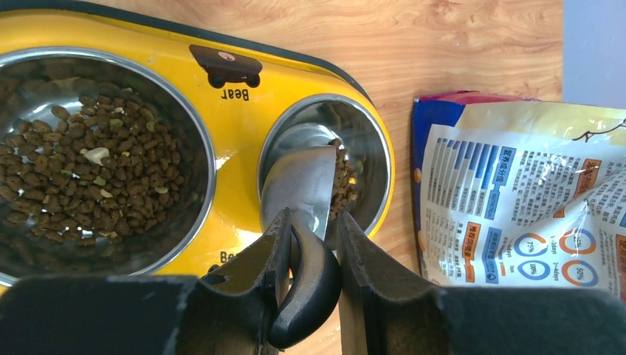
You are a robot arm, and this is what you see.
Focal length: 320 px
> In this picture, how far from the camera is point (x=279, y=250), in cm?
Around 9.8 centimeters
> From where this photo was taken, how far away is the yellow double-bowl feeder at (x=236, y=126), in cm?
Around 22.4 centimeters
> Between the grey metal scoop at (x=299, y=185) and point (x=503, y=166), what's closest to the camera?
The grey metal scoop at (x=299, y=185)
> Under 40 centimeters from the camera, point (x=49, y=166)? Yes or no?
Yes
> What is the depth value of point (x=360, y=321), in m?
Around 0.075 meters
